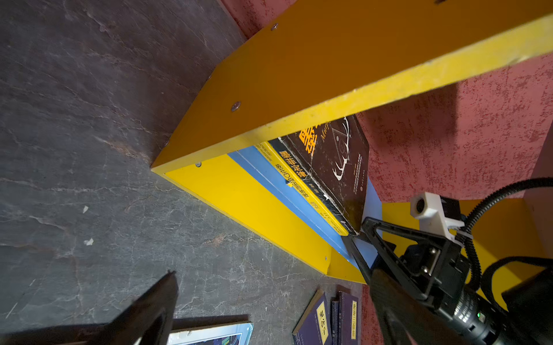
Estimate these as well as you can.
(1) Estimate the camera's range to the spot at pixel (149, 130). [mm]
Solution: Roughly 235 millimeters.
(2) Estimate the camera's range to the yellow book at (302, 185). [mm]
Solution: Roughly 208 millimeters.
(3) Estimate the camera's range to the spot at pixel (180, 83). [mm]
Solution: Roughly 274 millimeters.
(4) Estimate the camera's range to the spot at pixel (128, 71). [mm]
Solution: Roughly 226 millimeters.
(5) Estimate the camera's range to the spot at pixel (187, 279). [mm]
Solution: Roughly 248 millimeters.
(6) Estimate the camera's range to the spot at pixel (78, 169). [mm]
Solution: Roughly 184 millimeters.
